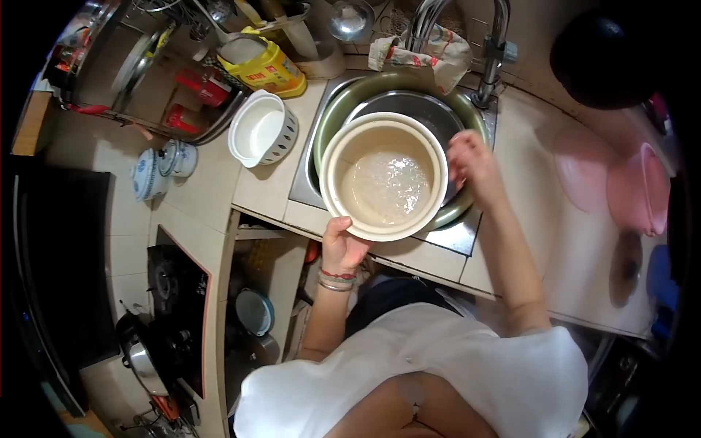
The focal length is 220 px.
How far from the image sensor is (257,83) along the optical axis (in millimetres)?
444

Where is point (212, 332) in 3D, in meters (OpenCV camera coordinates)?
(-0.456, 0.368, 0.625)

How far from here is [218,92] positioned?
0.54 m

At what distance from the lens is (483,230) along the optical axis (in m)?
0.37

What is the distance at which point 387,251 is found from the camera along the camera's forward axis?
43.9 centimetres

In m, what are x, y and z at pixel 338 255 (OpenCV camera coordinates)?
(-0.006, 0.043, 0.340)

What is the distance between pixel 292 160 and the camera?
0.51 m

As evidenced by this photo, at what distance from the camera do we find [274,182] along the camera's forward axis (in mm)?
527

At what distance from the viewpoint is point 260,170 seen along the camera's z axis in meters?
0.55

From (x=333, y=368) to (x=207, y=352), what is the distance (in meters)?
0.72

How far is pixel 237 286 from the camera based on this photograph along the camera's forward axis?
1306 millimetres

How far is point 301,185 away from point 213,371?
0.80m

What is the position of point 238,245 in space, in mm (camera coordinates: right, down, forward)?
(-616, 109, 1225)

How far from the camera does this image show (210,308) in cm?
61.4

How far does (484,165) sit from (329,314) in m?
0.33
